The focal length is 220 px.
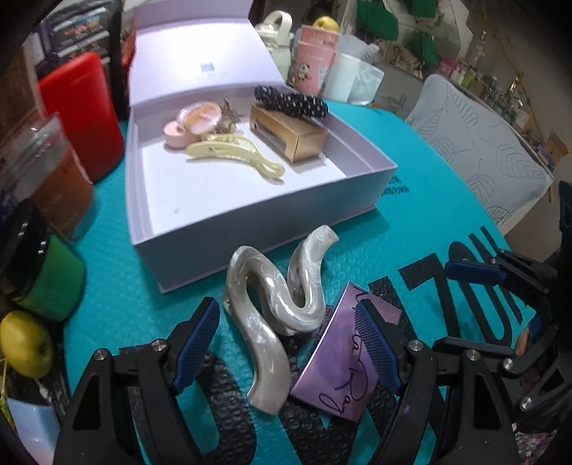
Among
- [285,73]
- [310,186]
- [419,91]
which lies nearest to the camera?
[310,186]

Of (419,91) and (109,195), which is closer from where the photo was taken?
(109,195)

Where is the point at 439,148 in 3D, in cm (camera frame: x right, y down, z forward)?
(40.4, -24.3, 42.9)

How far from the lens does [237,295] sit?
110mm

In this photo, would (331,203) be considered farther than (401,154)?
No

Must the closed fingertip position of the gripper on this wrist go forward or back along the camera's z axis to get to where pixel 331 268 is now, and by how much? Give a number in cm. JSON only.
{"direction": "forward", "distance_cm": 4.1}

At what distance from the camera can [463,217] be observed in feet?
0.86

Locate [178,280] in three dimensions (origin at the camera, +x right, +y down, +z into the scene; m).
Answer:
(-0.072, 0.027, 0.136)

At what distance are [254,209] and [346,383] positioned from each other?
11.8 centimetres

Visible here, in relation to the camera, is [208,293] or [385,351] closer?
[385,351]

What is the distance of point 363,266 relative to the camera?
0.584 ft

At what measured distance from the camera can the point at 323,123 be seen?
9.47 inches

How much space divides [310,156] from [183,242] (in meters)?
0.19

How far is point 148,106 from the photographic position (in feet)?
0.63

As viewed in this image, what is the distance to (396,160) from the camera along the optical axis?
0.30 metres

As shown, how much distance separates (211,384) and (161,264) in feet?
0.26

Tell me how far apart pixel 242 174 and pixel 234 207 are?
11.3 cm

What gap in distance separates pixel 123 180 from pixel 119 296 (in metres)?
0.14

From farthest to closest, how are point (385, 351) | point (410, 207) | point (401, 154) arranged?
point (401, 154) → point (410, 207) → point (385, 351)

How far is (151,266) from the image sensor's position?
11.0 centimetres

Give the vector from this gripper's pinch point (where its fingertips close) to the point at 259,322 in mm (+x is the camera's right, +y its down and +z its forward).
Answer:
(-13, 7, -23)

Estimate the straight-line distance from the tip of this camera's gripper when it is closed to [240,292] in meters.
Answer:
0.03

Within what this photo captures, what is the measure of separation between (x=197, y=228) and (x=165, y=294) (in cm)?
6.4

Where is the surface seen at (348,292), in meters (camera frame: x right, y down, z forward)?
(0.044, 0.035, 0.145)

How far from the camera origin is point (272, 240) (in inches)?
6.34

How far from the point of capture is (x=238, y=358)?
0.402ft

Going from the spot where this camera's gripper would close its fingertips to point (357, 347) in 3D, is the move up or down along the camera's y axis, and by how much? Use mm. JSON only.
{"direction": "down", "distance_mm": 33}
